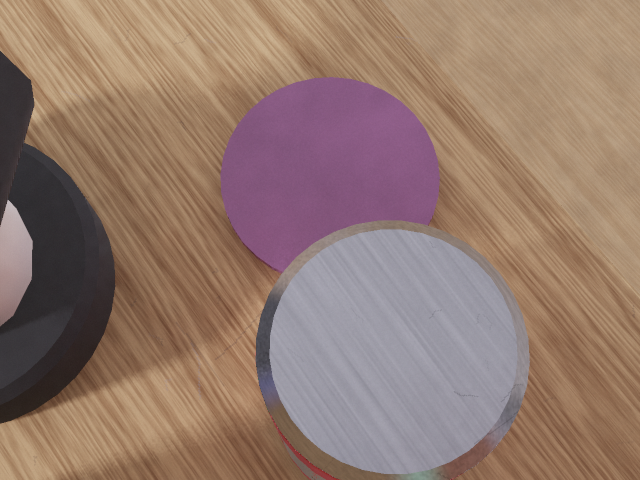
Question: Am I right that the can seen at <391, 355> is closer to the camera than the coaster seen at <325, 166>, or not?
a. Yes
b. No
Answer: a

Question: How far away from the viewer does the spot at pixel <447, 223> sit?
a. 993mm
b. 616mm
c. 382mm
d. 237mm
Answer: c

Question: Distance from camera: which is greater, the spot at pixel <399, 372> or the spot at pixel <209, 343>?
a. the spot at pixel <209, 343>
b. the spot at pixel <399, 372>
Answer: a

